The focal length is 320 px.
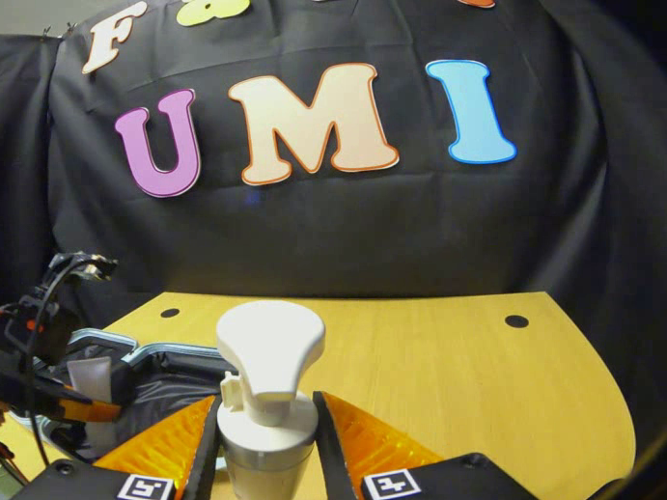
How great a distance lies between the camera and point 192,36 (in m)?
0.64

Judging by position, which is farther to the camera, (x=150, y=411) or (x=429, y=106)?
(x=429, y=106)

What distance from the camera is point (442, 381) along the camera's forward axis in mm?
462

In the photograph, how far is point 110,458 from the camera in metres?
0.06

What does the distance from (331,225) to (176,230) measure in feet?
1.44

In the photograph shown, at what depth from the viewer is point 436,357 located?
533mm

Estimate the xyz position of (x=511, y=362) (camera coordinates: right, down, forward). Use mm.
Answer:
(345, 224, 476)

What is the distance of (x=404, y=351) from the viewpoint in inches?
22.20

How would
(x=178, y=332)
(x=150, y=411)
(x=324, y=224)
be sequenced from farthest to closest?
(x=324, y=224) > (x=178, y=332) > (x=150, y=411)

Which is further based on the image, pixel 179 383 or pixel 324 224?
pixel 324 224

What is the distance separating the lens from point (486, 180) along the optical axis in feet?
2.24

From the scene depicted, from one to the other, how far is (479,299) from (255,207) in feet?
2.11

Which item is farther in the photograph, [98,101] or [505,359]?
[98,101]

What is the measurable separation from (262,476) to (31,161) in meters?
1.26

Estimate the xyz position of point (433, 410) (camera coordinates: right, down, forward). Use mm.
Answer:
(166, 267, 396)

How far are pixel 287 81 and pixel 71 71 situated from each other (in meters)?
0.89

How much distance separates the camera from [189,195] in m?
0.77

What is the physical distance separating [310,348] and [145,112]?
930 mm

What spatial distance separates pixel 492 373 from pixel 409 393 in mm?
163

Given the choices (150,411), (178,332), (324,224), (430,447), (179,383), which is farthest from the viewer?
(324,224)

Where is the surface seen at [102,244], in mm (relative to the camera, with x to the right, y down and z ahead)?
(-768, -30, 836)

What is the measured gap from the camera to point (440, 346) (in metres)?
0.57

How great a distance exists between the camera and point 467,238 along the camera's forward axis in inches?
28.67
